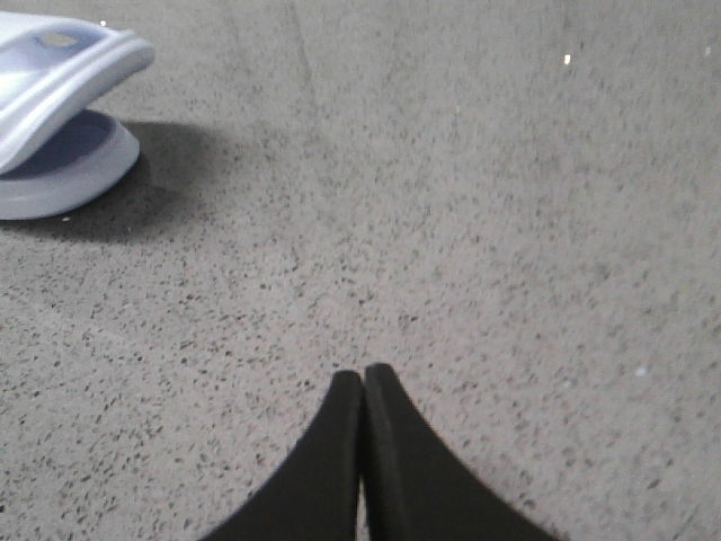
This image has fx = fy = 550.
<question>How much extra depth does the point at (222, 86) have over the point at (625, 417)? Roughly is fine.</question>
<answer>~20 centimetres</answer>
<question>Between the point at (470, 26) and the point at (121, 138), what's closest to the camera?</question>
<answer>the point at (121, 138)</answer>
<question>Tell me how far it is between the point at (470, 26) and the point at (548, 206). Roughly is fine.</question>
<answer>~19 centimetres</answer>
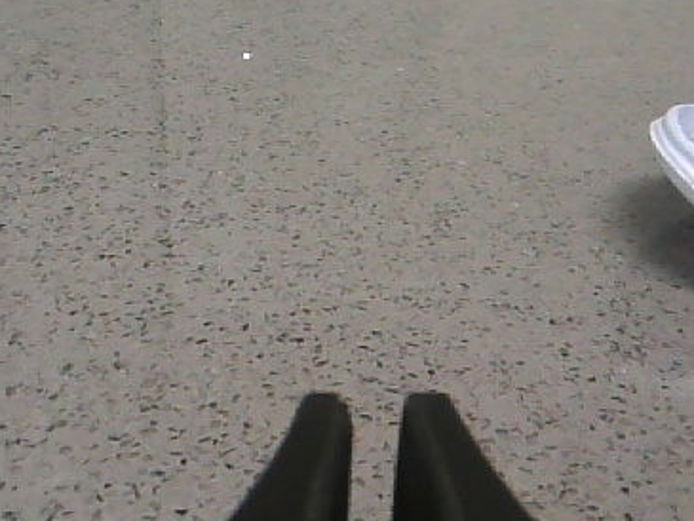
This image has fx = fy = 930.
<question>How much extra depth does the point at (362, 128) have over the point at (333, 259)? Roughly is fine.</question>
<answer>~9 centimetres</answer>
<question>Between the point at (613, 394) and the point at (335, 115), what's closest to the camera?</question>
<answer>the point at (613, 394)</answer>
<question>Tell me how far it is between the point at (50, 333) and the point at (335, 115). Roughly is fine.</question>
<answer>~18 centimetres</answer>
